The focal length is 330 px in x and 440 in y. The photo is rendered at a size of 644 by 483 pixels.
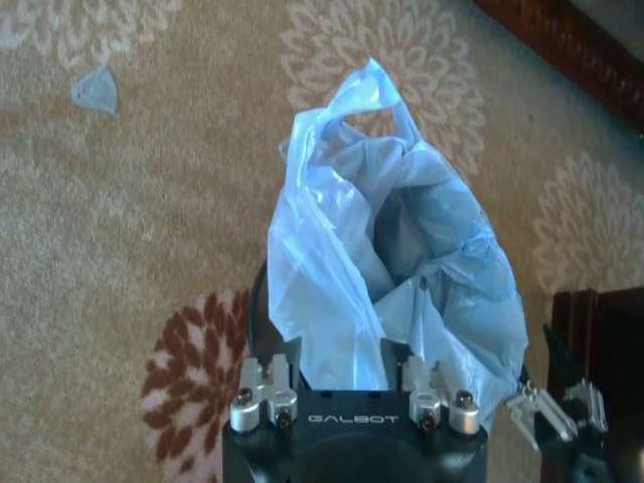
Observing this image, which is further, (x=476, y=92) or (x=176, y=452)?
(x=476, y=92)

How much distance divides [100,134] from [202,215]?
16.6 centimetres

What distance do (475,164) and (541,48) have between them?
212 mm

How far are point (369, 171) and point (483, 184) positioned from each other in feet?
1.541

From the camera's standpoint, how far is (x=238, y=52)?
1.832ft

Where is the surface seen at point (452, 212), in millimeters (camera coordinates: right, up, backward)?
(125, 24, -326)

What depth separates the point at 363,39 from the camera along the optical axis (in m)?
0.647

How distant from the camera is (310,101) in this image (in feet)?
1.925

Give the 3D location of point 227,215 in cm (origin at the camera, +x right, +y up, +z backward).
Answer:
(-15.2, 3.3, -50.3)

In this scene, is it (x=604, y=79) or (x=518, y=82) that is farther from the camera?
(x=518, y=82)

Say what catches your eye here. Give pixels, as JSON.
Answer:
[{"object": "blue bag", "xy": [387, 273]}]

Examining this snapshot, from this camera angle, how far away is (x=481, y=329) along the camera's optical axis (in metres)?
0.305

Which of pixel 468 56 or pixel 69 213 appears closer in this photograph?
pixel 69 213

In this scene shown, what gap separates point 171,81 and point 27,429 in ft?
1.296

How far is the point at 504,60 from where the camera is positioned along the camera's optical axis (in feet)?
2.478

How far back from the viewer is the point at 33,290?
40.9 cm

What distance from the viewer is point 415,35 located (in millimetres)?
689

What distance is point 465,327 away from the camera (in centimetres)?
31.3
